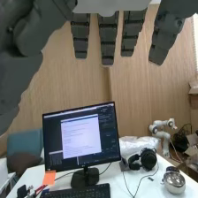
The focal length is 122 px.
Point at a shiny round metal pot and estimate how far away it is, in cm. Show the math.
Location: (175, 181)
Edges: (163, 180), (184, 180)
Span in the image = 184 - 163 = 21 px
Actual span ≈ 11.5 cm
Depth = focal length * actual span / span in the image = 122 * 11.5 / 21 = 66.8 cm
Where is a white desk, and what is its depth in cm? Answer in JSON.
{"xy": [155, 190], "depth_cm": 70.2}
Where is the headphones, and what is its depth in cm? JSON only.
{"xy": [143, 160], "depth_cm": 87.8}
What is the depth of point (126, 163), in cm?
95.2
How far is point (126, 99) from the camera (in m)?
2.56
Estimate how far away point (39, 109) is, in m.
2.45
